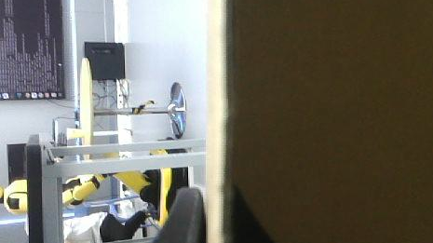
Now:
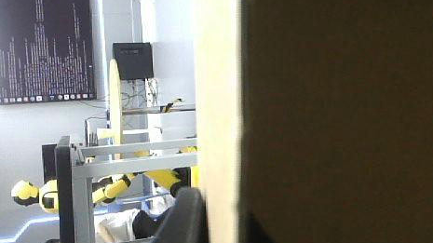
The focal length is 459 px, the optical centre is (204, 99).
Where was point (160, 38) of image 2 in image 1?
[133, 39]
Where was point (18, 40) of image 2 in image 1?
out of view
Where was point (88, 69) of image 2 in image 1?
[58, 67]
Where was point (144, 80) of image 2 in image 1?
[116, 81]
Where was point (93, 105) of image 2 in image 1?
[62, 105]
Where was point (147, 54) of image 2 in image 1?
[119, 54]
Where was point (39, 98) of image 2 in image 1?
[6, 95]
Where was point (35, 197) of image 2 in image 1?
[0, 198]
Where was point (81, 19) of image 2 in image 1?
[52, 16]
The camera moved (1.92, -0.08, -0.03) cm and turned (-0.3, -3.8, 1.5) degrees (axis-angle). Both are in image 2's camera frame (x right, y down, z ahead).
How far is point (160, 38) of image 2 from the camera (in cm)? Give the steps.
In image 1: (133, 39)
Lens distortion: small
Corrected for the turn = (133, 39) rotated by (0.3, 3.8, -1.5) degrees = (162, 39)
Disparity in x = 162 − 160 = 2 px, too small to triangulate
Depth by eye ≈ 432.8 cm
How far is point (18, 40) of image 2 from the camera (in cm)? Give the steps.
In image 1: out of view, so can't triangulate
Depth by eye ≈ 454.5 cm
